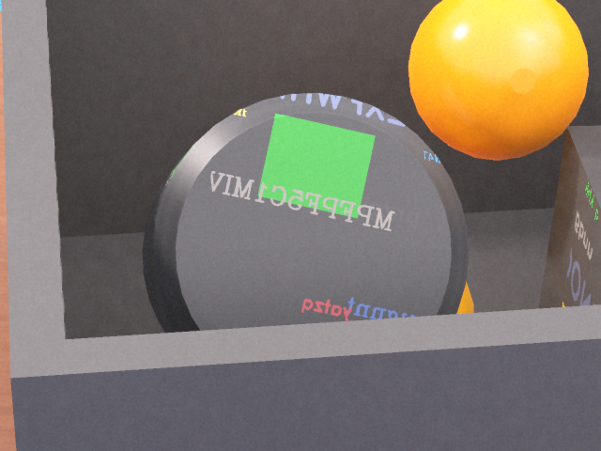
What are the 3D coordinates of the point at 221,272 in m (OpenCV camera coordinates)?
(-0.022, 0.013, 0.598)

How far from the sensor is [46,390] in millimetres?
502

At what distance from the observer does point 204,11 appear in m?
0.780

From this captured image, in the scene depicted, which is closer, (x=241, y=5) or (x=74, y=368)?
(x=74, y=368)

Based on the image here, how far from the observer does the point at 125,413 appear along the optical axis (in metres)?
0.509

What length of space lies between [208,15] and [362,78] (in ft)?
0.210

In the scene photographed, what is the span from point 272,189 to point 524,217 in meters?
0.262

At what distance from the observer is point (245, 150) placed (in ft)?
1.966

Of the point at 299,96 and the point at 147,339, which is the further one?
the point at 299,96

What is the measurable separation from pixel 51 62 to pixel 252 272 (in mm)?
213

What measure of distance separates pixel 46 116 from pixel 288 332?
0.114 m

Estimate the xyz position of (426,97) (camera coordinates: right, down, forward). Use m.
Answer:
(0.041, -0.042, 0.717)

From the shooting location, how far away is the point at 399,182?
60.4cm

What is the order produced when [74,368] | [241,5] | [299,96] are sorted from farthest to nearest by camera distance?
[241,5]
[299,96]
[74,368]

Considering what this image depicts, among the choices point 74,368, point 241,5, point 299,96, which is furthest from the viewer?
point 241,5

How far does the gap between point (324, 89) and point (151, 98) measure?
0.064 meters

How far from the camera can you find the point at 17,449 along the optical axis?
51.1cm

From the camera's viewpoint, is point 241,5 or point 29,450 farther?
point 241,5

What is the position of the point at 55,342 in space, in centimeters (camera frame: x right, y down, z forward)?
(-5.7, 2.7, 51.0)

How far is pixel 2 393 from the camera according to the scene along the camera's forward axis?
2.488 ft

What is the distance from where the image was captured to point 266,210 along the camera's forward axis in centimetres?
59.9

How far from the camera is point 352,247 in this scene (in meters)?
0.602

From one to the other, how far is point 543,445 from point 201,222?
0.121m
